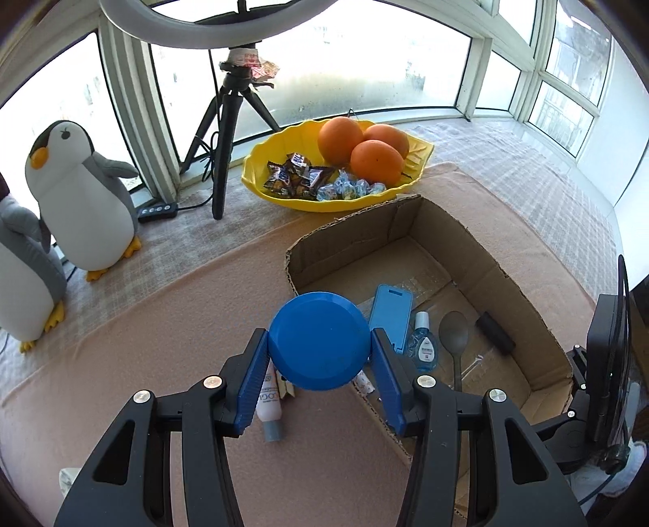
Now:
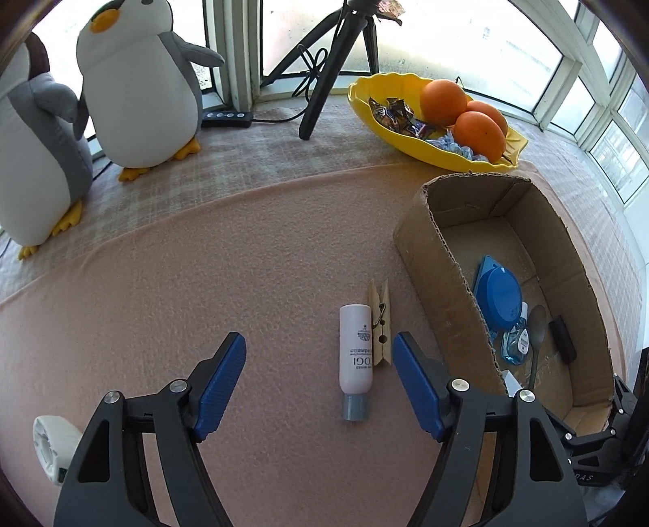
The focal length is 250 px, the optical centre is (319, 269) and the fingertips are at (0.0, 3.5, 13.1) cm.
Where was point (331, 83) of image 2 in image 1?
[226, 163]
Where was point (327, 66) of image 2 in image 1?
[219, 149]
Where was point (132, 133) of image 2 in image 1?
[86, 245]
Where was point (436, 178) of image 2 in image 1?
[297, 240]
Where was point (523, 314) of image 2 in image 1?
[422, 326]
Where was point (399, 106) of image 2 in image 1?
[288, 165]
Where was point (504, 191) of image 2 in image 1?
[391, 216]
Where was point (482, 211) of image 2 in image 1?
[379, 240]
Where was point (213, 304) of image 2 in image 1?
[167, 370]
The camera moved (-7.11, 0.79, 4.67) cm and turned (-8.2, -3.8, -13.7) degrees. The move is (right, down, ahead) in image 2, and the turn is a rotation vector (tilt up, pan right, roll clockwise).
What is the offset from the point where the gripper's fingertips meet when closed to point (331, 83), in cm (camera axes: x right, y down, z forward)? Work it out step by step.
In image 1: (226, 163)
Lens distortion: too large to triangulate
Estimated depth ≈ 20.6 cm
Right of the camera ≈ 1.2 cm
Down from the camera ≈ -19.2 cm
Offset = (right, down, depth) − fingertips = (1.2, -19.2, 20.6) − (0.0, 3.5, 13.1) = (1.2, -22.7, 7.5) cm
Between the fingers? no
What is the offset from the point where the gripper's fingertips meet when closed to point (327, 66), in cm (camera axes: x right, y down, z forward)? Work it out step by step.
In image 1: (219, 149)
Lens distortion: too large to triangulate
Estimated depth ≈ 19.2 cm
Right of the camera ≈ 0.8 cm
Down from the camera ≈ -20.6 cm
Offset = (right, down, depth) − fingertips = (0.8, -20.6, 19.2) − (0.0, 3.5, 13.1) = (0.8, -24.1, 6.1) cm
Between the fingers? no
